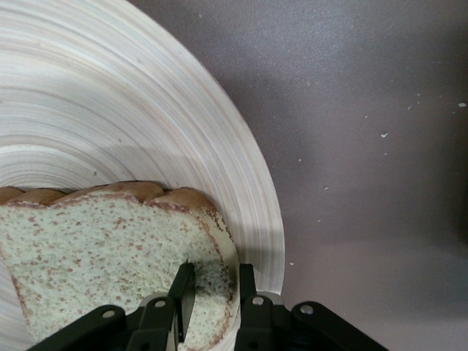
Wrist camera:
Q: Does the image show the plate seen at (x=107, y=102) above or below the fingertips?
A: above
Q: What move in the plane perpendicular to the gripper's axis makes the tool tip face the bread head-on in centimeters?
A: left by 7.2; up by 2.0
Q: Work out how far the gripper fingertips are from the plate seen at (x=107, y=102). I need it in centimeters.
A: 11.4
